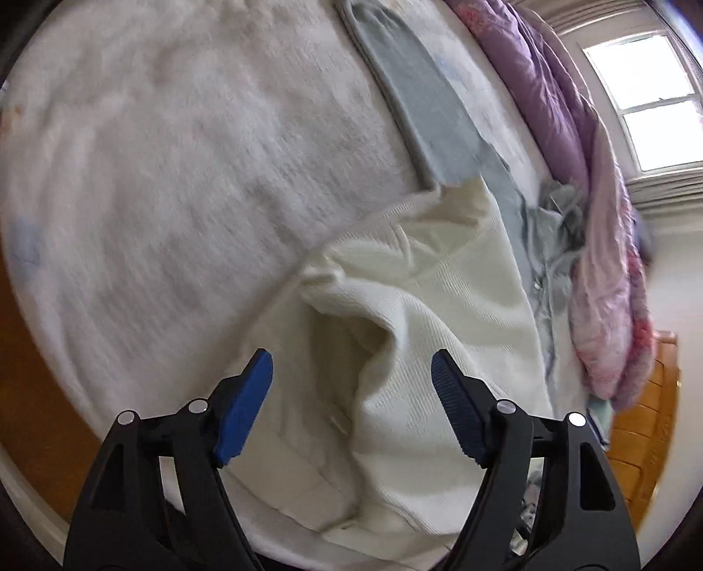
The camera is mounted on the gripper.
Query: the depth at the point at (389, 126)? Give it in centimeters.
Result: 23.4 centimeters
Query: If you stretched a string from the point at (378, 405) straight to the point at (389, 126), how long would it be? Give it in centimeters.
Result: 24.9 centimeters
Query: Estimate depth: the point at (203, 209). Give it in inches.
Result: 6.1 inches
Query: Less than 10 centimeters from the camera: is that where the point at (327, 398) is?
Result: no
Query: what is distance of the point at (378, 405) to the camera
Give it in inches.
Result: 5.9 inches
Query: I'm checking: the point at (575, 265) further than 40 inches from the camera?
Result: no
